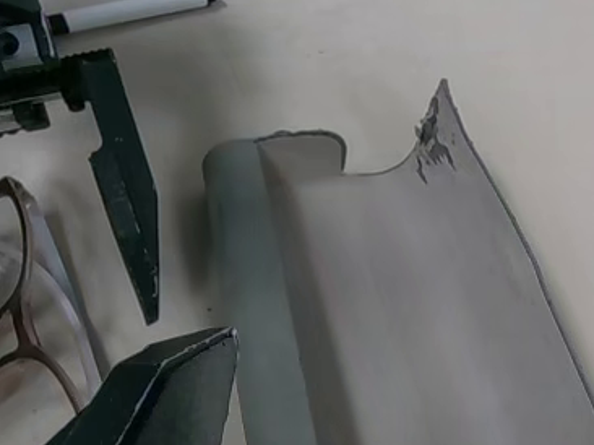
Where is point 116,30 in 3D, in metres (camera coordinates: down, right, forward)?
(-0.081, -0.076, 0.290)

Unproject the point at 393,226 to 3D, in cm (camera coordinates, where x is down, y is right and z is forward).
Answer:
(0.2, 3.7, 24.1)

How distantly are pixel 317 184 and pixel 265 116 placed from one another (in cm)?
3.8

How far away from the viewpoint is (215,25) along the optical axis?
29.9 centimetres

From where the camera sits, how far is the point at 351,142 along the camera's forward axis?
10.38 inches

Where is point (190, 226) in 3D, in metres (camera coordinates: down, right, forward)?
(0.002, -0.038, 0.237)

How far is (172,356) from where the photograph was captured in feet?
0.28

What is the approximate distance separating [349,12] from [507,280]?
6.45 inches

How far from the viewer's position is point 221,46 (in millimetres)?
291

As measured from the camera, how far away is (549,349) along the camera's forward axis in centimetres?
19.6

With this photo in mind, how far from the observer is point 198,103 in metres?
0.27

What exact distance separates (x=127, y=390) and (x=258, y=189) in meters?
0.16

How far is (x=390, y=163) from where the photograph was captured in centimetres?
25.8

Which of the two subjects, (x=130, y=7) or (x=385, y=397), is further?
(x=130, y=7)

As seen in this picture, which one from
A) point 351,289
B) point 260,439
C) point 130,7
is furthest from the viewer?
point 130,7

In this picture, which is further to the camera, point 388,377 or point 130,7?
point 130,7

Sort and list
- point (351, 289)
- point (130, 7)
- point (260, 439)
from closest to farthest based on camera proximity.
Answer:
point (260, 439)
point (351, 289)
point (130, 7)

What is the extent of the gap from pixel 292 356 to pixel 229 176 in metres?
0.07

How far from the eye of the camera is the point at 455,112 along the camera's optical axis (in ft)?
0.86

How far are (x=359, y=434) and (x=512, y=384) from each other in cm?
5.2

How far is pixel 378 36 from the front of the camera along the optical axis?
0.31m

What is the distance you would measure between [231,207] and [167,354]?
141 millimetres

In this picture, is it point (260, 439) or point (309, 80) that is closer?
point (260, 439)
